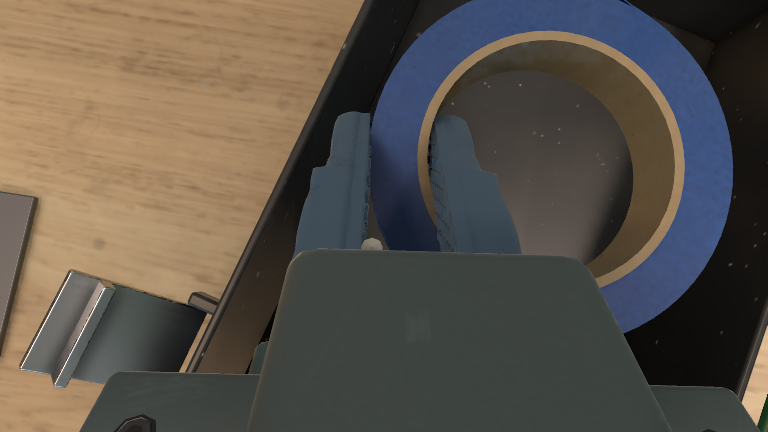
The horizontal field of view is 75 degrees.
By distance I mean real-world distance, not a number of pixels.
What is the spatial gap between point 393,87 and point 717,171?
103 millimetres

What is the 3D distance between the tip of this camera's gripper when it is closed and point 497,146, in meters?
0.182

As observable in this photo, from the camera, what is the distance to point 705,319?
236mm

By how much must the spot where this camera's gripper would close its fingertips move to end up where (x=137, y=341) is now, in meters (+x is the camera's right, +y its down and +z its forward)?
(-0.108, 0.078, 0.041)

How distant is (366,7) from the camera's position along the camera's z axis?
21.6cm

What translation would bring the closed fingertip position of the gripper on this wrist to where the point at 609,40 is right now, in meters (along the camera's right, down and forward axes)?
(0.065, -0.029, -0.010)

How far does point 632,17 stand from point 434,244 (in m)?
0.095

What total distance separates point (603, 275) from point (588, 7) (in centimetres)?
8.4

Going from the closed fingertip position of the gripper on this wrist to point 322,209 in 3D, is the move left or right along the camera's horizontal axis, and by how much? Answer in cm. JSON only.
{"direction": "left", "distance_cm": 1.9}

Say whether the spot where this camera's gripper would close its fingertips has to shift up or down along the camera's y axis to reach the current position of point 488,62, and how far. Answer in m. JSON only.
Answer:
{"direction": "up", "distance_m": 0.024}

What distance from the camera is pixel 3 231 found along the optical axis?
317 millimetres

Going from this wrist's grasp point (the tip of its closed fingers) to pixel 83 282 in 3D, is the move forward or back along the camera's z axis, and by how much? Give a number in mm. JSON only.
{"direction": "forward", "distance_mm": 25}

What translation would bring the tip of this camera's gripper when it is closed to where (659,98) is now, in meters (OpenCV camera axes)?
(0.080, -0.010, -0.011)

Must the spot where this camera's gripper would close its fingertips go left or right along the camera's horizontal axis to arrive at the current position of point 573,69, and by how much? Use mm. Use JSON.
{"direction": "right", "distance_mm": 60}

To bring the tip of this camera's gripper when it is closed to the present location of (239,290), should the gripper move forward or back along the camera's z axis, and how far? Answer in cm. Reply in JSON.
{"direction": "forward", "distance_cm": 4.2}

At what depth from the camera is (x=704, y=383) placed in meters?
0.219

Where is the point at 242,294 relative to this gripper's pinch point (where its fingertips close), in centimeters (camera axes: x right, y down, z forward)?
(-6.7, 6.0, 5.0)

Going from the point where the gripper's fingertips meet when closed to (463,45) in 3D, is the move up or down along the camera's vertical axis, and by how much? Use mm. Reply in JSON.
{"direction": "up", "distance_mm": 27}

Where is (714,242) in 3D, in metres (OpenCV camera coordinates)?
(0.100, 0.008, 0.151)

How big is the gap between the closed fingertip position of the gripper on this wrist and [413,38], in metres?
0.199
